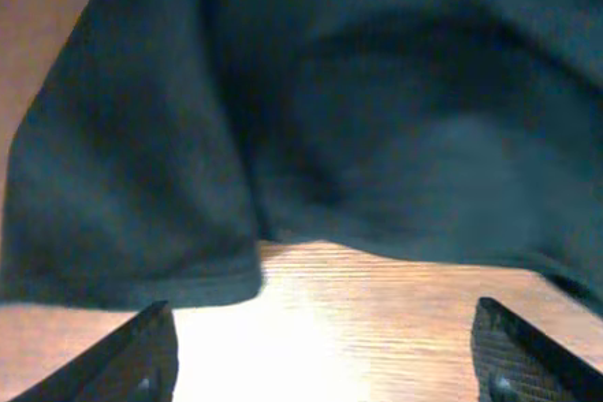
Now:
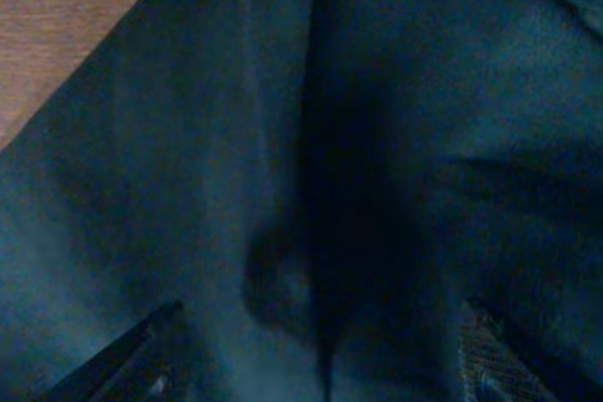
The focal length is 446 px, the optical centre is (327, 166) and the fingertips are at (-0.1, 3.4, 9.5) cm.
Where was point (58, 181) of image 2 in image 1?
[68, 111]
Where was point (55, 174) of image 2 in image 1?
[67, 108]
